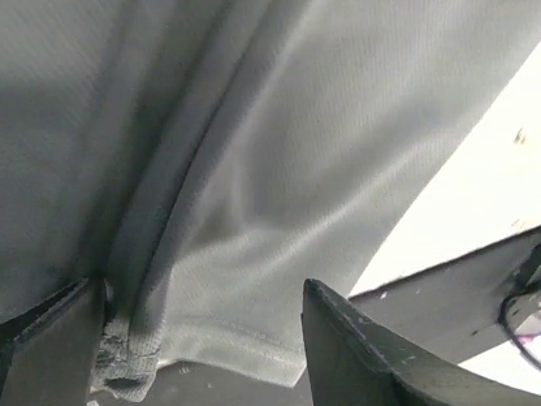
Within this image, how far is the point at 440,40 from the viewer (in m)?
0.162

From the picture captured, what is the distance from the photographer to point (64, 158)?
0.117m

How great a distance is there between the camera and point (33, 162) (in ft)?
0.372

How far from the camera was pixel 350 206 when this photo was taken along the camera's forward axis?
181 mm

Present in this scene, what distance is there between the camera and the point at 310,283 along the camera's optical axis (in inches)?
5.96

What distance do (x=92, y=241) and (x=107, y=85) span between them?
0.046m

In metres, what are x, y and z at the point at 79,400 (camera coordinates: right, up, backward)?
(-0.048, -0.049, -0.121)

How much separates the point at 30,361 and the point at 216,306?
3.56 inches

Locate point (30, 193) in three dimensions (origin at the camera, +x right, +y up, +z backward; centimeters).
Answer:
(-5.8, 0.2, -11.8)

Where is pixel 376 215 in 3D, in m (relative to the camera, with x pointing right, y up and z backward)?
(0.039, -0.005, -0.193)

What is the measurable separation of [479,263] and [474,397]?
233 mm

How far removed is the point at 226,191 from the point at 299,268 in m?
0.055

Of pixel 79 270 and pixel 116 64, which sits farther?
pixel 79 270

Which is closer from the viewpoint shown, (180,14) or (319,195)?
(180,14)

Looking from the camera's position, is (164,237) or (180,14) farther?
(164,237)

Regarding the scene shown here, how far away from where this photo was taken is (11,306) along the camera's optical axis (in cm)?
13.5

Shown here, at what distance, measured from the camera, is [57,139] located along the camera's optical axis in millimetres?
114

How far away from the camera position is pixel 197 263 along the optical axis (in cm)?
15.7

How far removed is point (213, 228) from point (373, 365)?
7.7cm

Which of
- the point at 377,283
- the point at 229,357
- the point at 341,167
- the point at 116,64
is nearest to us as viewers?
the point at 116,64

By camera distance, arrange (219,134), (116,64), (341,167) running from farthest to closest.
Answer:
(341,167), (219,134), (116,64)

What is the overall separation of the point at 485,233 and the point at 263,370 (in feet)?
0.464

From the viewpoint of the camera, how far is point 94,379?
0.541 feet
